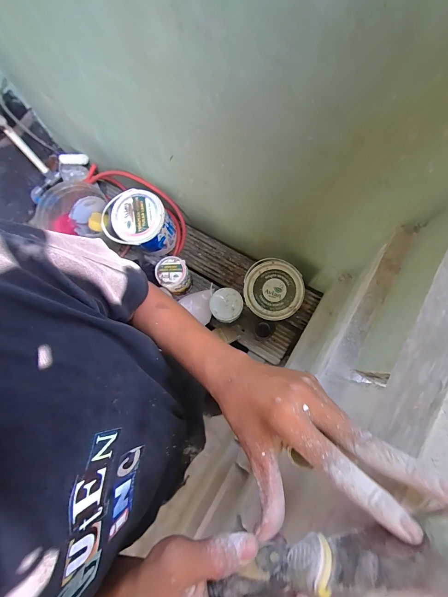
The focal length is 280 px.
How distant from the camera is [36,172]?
40.84 inches

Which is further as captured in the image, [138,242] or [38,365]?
[138,242]

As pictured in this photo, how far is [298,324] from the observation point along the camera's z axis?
3.453ft

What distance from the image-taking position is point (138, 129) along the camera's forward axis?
86.0 cm

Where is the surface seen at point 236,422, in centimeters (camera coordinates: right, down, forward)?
(1.1, 10.8, 24.3)

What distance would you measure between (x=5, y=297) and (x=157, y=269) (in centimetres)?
80.6

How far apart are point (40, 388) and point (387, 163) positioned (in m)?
0.528

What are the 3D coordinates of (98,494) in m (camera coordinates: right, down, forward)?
(-0.107, 0.169, 0.238)

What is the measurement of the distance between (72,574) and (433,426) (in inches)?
11.28

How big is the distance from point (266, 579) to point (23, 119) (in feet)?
4.190

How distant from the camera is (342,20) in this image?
0.322m

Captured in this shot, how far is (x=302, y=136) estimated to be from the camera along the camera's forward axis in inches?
20.33

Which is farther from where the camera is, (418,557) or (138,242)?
(138,242)

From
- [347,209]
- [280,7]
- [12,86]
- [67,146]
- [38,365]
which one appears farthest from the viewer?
[67,146]

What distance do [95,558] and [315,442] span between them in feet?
0.711

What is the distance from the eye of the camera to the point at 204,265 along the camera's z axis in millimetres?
1127

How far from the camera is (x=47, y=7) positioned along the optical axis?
50.6 cm

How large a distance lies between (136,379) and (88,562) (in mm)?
147

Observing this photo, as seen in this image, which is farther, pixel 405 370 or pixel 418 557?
pixel 405 370

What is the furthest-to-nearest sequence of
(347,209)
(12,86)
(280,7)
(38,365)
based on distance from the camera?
1. (12,86)
2. (347,209)
3. (280,7)
4. (38,365)

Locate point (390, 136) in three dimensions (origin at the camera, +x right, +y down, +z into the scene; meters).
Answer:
(0.239, -0.233, 0.397)

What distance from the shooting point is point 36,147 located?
39.46 inches

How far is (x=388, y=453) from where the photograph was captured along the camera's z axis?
0.176 m
